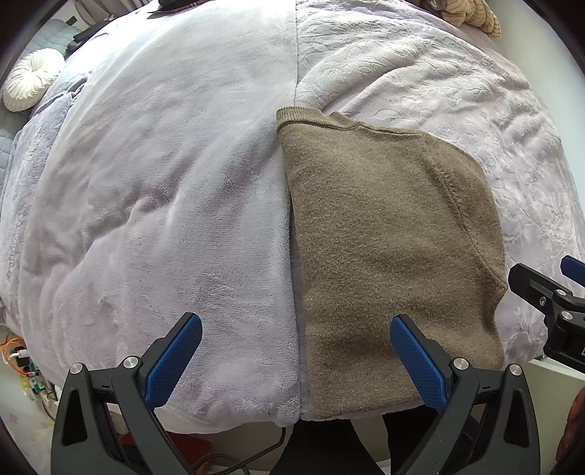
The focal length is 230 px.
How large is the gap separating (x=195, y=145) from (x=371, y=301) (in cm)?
22.7

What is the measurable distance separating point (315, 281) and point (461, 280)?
0.13 m

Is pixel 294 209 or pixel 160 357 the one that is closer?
pixel 160 357

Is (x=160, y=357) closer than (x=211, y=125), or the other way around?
(x=160, y=357)

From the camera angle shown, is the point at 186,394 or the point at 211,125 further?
the point at 211,125

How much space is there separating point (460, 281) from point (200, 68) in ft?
1.30

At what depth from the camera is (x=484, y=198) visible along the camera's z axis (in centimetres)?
16.3

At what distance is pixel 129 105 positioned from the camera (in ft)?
0.69

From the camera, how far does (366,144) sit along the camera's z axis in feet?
0.62

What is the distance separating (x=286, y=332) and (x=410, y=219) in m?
0.14

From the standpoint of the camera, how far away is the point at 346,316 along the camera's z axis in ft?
0.50

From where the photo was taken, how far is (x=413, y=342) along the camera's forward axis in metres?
0.08

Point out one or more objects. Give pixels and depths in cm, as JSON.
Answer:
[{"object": "lavender fleece blanket", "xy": [165, 201], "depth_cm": 20.1}]

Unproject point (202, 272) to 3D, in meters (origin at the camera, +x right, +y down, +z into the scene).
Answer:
(-0.082, 0.020, 0.194)

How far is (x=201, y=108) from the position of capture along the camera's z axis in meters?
0.22

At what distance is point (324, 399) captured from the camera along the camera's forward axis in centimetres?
14.8

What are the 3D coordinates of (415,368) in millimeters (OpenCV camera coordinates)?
(51, 49, 75)

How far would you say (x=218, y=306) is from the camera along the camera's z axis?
0.628 ft
